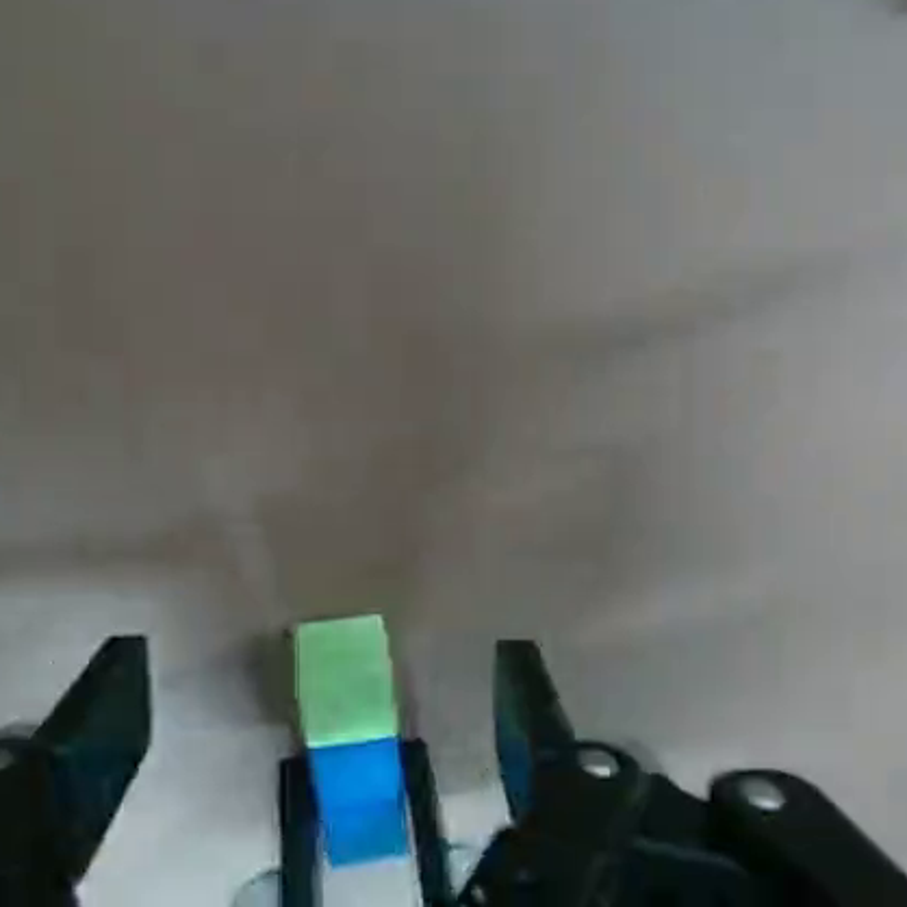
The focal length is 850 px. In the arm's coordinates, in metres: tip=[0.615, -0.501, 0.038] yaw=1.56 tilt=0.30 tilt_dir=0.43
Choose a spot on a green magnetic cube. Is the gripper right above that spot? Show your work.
Green magnetic cube: at (341, 678)
Going straight down, the gripper lands at: (314, 562)
Offset right in the picture ≈ 0.004 m
Offset up in the picture ≈ -0.020 m
Picture right, in the arm's axes = (cos(yaw), sin(yaw)) = (cos(1.56), sin(1.56)) = (0.011, 1.000)
Picture up, in the arm's axes = (-sin(yaw), cos(yaw)) = (-1.000, 0.011)
Move = offset right × picture right + offset up × picture up = 0.004 × (0.011, 1.000) + (-0.020) × (-1.000, 0.011) = (0.020, 0.004) m
Target = tip + move = (0.615, -0.501) + (0.020, 0.004) = (0.635, -0.497) m
Distance to move = √(0.020² + 0.004²) = 0.02040 m
Lined up (within 0.02 m)? 0.02040 ≥ 0.02, so no
